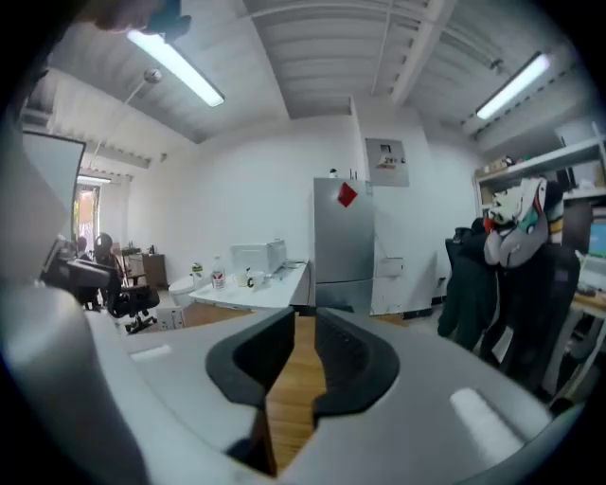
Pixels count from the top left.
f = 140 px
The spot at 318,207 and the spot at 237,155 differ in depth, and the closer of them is the spot at 318,207.
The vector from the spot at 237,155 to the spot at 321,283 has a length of 202cm.
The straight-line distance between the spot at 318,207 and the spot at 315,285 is 62cm.
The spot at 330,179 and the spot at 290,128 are 125cm apart.
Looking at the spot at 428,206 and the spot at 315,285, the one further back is the spot at 428,206.
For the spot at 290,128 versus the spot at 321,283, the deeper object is the spot at 290,128.
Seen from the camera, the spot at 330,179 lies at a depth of 109cm.
